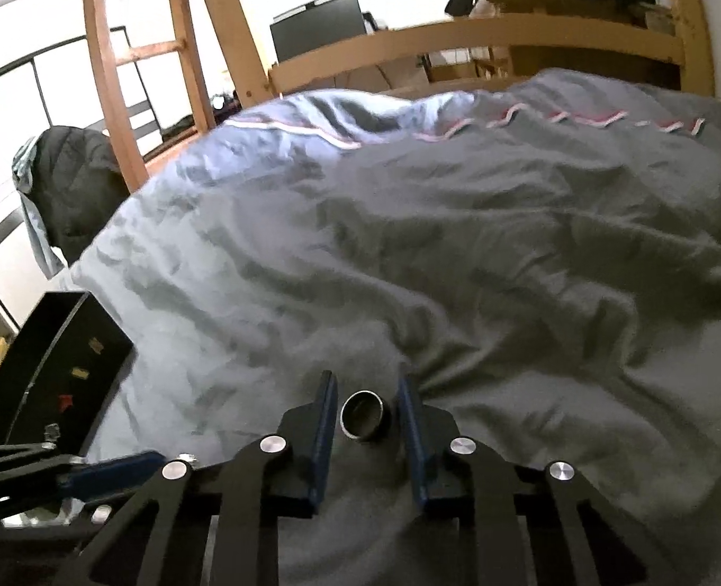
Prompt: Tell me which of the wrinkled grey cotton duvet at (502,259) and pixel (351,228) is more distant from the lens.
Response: That would be pixel (351,228).

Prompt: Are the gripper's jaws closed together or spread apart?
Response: The jaws are spread apart, with a small dark cylindrical object with a shiny rim visible in the gap between them.

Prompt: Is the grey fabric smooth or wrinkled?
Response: The grey fabric is wrinkled.

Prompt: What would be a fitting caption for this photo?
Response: A robot gripper reaches toward a small round object on a rumpled grey bedspread.

